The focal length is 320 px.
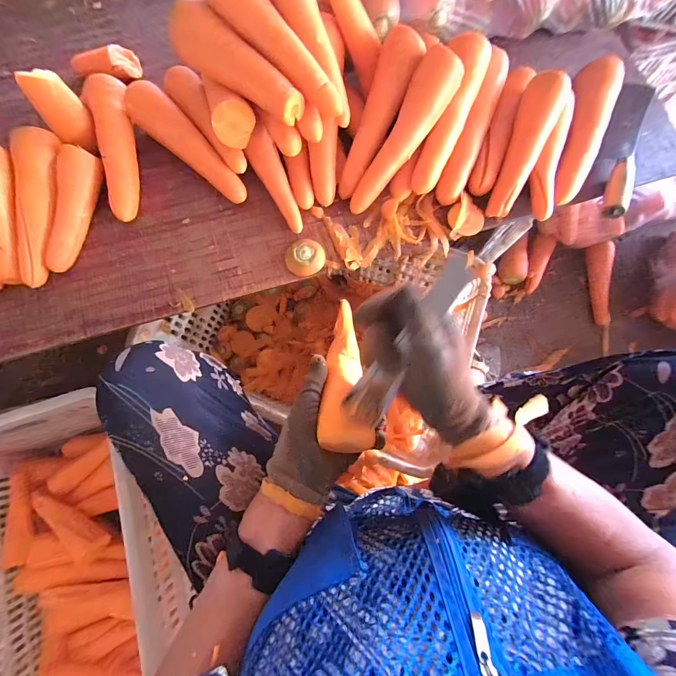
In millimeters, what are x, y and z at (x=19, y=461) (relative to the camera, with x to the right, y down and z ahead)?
(-625, 243, 630)

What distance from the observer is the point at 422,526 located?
281 mm

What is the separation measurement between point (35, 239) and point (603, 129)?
802 millimetres

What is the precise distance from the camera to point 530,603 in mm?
234

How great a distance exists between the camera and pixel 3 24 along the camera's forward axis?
0.546 meters

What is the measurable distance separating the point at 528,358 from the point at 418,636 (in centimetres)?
74.2

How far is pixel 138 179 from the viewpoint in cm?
46.2

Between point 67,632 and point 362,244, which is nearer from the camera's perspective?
point 362,244

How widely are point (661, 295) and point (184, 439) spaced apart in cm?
102.1

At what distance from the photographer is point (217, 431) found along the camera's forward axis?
0.355 m

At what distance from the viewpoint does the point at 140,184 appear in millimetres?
463

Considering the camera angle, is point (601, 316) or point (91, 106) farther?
point (601, 316)

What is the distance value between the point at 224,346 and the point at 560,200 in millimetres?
686

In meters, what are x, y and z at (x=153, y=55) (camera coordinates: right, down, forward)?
(-0.311, -0.477, 0.541)

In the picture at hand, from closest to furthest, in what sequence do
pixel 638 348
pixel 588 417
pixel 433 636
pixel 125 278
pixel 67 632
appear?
pixel 433 636, pixel 588 417, pixel 125 278, pixel 67 632, pixel 638 348

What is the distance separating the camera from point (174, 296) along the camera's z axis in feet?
1.431

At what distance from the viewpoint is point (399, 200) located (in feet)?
1.522

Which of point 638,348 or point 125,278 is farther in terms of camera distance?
point 638,348

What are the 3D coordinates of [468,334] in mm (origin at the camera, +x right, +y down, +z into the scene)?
(203, -5, 501)

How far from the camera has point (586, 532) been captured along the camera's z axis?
0.884ft

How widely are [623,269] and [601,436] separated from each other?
73.1 cm

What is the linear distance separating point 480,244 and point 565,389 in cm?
46.9

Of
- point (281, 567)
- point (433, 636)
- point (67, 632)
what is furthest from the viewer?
point (67, 632)
